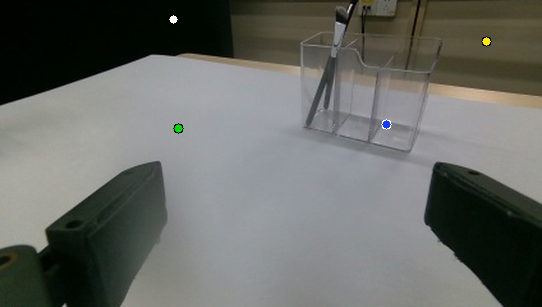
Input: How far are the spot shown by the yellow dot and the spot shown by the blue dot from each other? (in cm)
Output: 130.6
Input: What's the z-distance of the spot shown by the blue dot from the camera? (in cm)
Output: 28.1
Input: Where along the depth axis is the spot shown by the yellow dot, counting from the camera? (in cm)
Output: 119.3
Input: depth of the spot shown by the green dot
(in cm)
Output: 36.5
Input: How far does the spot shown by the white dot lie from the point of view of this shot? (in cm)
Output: 112.4
